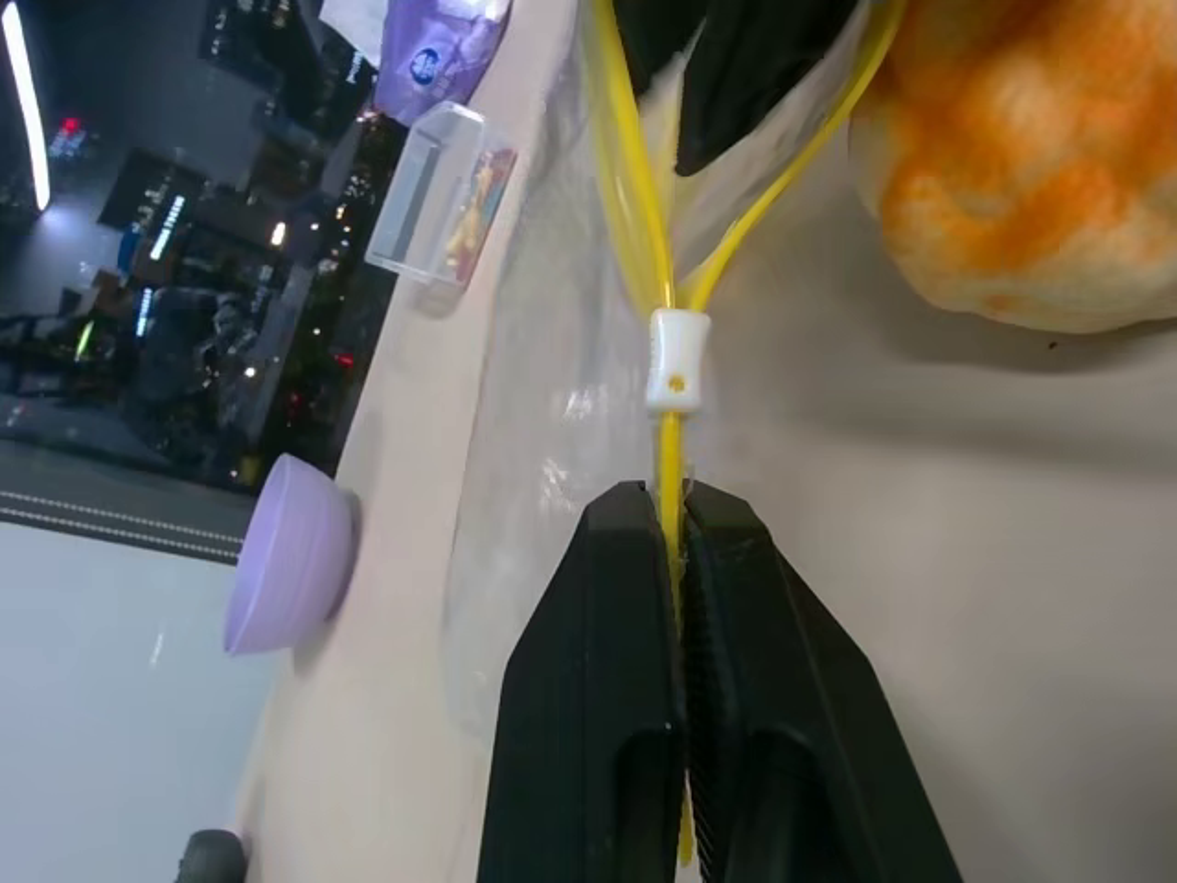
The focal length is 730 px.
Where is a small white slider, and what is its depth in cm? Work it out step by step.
Pixel: (681, 332)
Edge pixels: (674, 410), (682, 309)
Apparent size = sqrt((682 - 674)^2 + (410 - 309)^2) = 101 px
Real size: about 1.3 cm
Depth = focal length * real size / apparent size = 730 * 1.3 / 101 = 9.4 cm
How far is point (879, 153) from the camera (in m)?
0.111
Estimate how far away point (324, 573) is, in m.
0.447
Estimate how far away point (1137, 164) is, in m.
0.090
